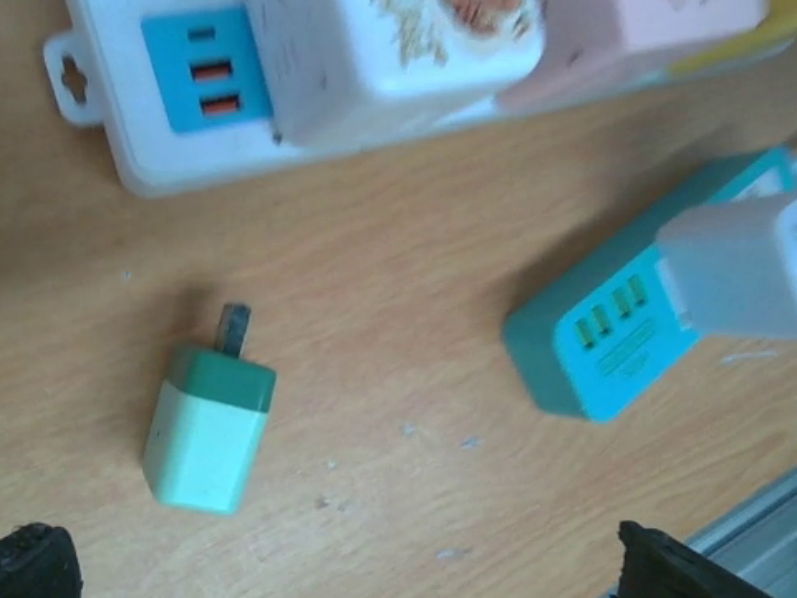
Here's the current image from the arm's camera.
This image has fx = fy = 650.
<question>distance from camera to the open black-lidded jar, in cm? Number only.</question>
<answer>no open black-lidded jar in this image</answer>
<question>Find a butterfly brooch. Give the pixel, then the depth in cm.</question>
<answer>not in view</answer>
